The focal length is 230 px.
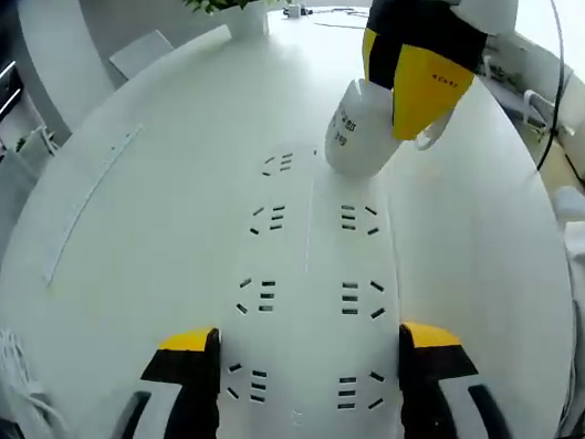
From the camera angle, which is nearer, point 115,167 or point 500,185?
point 500,185

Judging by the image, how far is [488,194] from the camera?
15.0cm

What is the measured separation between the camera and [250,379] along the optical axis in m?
0.087

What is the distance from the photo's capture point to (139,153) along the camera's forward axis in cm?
26.6

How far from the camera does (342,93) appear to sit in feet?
0.845

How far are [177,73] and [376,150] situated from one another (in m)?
0.595

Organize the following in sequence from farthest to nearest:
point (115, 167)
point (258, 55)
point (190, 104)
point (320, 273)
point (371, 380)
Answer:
point (258, 55) > point (190, 104) > point (115, 167) > point (320, 273) > point (371, 380)

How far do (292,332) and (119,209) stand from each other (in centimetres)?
23.3

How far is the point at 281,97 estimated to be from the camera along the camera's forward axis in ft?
0.886

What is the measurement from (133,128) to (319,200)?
383mm

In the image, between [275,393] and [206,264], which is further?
[206,264]

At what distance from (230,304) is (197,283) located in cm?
5.3

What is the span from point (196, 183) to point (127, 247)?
9.2 cm

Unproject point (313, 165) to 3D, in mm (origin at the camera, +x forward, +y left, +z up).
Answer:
(163, -15, 38)

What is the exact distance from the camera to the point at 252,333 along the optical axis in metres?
0.099

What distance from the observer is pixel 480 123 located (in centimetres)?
20.2

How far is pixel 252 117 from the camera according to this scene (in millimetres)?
252

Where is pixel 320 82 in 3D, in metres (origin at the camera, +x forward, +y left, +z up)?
(0.284, -0.036, 0.191)

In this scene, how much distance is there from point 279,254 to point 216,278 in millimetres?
54

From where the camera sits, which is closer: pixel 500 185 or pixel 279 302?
pixel 279 302

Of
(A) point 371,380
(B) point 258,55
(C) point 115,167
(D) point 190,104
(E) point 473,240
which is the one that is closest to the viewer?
(A) point 371,380

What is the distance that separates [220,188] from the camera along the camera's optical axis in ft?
0.642

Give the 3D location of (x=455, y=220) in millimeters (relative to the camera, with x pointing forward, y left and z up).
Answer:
(144, -121, -1)
